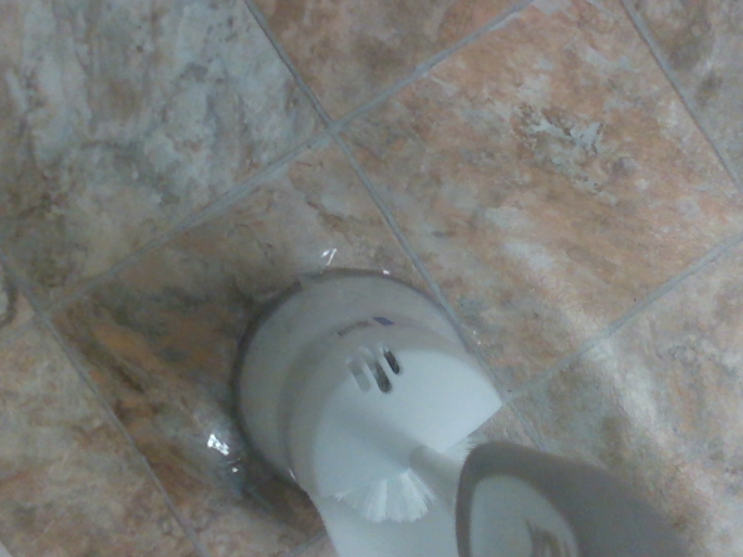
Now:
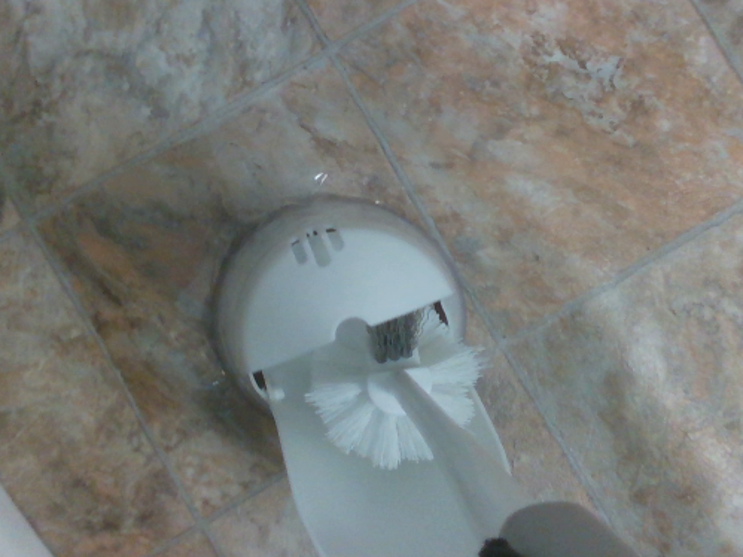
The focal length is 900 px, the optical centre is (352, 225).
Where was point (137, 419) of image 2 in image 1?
[166, 503]
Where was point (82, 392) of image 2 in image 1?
[111, 481]
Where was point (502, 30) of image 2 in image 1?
[493, 103]
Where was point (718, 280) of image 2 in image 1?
[697, 324]
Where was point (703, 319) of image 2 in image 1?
[686, 361]
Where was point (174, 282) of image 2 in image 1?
[195, 365]
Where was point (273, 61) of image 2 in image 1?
[278, 142]
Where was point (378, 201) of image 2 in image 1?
[386, 272]
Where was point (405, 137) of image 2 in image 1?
[408, 209]
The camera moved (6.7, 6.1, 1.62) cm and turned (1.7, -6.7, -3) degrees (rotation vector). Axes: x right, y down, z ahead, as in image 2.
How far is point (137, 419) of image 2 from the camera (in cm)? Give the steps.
Match in image 1: (166, 503)
Lens distortion: small
Without the rotation = (166, 503) rotated by (-1.7, 6.7, 3) degrees = (258, 520)
Parallax in x = 258 - 137 = 121 px
Pixels from centre = 258 - 352 = -94 px
Depth = (focal length × move right - pixels from centre × move ahead) / parallax = (900 × 6.7 - (-94) × 1.62) / 121 = (6030 - (-152.28)) / 121 = 6182.28 / 121 = 51.1 cm
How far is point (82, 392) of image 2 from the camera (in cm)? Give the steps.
Match in image 1: (111, 481)
Lens distortion: small
Without the rotation = (111, 481) rotated by (-1.7, 6.7, 3) degrees = (206, 493)
Parallax in x = 206 - 82 = 124 px
Pixels from centre = 206 - 352 = -146 px
Depth = (focal length × move right - pixels from centre × move ahead) / parallax = (900 × 6.7 - (-146) × 1.62) / 124 = (6030 - (-236.52)) / 124 = 6266.52 / 124 = 50.5 cm
